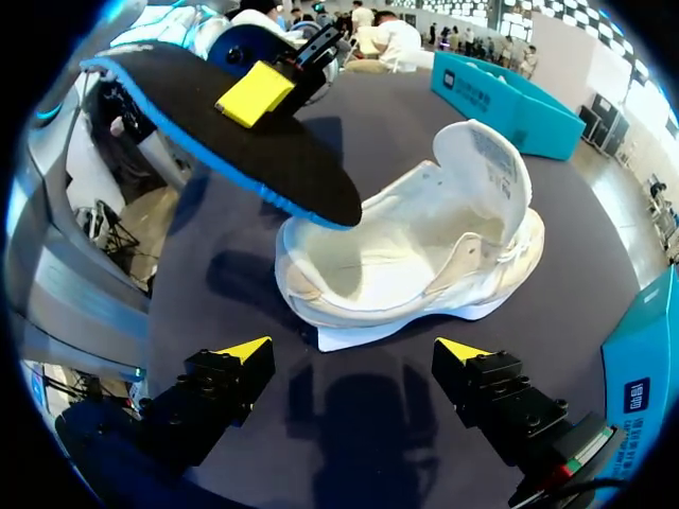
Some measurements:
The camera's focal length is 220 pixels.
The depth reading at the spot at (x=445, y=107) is 43.8 cm.
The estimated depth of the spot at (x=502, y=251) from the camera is 12.6 cm.
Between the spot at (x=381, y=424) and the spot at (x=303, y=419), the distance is 7.1 cm.
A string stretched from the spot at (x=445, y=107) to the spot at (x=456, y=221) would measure 46.7 cm.
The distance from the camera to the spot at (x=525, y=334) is 18.6 cm.
